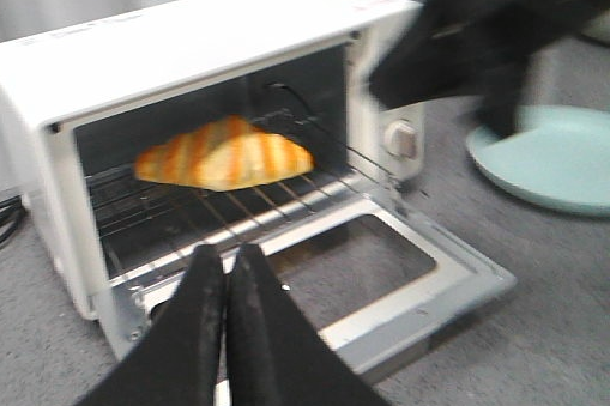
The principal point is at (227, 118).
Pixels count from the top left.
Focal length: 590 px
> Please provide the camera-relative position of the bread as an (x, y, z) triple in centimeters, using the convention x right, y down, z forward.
(0.1, 3.0, 49.3)
